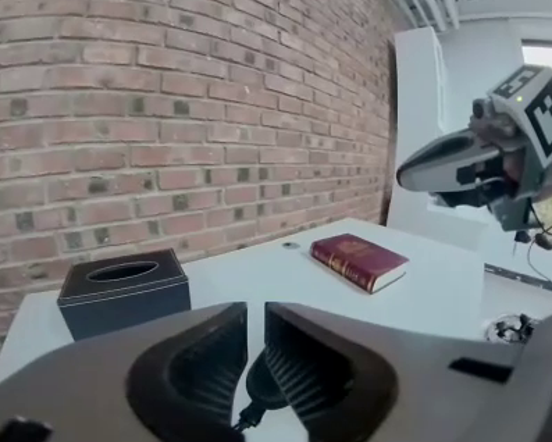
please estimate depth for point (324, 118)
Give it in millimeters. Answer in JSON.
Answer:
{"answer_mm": 781}
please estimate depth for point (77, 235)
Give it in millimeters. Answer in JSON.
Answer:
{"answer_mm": 345}
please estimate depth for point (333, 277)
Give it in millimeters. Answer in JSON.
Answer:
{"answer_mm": 513}
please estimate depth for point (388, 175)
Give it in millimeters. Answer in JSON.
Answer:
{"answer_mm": 1387}
